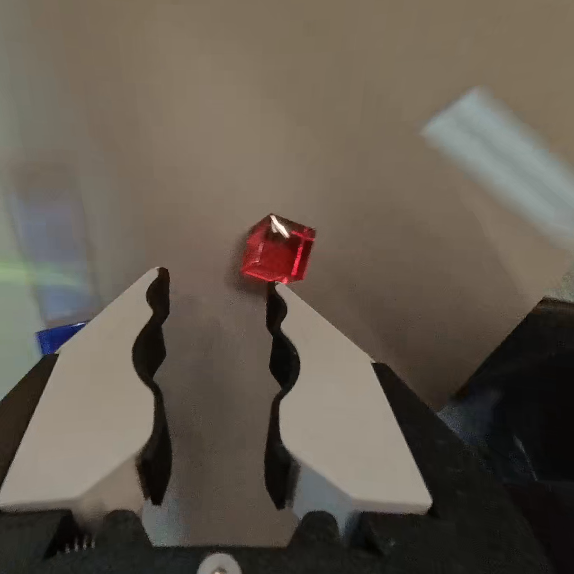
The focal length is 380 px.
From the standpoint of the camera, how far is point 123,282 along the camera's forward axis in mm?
168

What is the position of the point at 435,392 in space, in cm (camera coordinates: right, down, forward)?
(8.3, 6.4, 23.4)

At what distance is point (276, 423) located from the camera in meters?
0.077

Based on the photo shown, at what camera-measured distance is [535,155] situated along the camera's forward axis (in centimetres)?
27.9

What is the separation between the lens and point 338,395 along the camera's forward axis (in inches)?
3.33

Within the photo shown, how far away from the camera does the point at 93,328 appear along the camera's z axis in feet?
0.314

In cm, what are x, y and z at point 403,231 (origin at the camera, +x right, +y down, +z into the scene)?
(6.2, -2.9, 23.4)

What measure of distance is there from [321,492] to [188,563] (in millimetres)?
27

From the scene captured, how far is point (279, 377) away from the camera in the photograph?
0.112 metres

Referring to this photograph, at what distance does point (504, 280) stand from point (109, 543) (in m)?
0.265

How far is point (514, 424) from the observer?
22.5 centimetres

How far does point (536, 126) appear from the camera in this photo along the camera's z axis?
0.922 feet

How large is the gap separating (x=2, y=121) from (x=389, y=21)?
211 mm

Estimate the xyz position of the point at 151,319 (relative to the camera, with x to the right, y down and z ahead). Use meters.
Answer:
(-0.039, 0.010, 0.102)

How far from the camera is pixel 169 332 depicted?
0.175 meters
